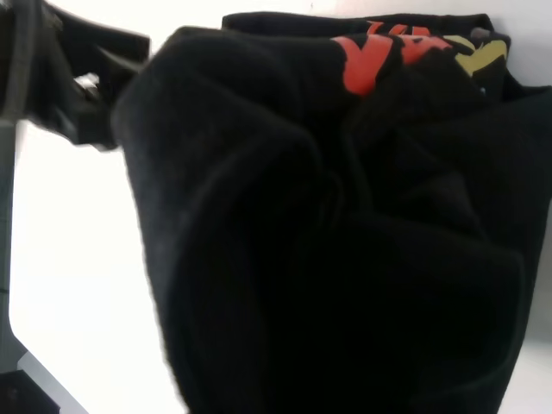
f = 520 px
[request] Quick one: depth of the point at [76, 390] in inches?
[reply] Roughly 24.5 in from the viewpoint.
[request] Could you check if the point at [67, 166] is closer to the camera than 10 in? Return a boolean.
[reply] false
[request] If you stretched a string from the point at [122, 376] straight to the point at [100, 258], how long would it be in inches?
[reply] Close to 4.9 in.
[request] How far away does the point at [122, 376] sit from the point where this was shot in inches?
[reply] It's 21.4 in away.
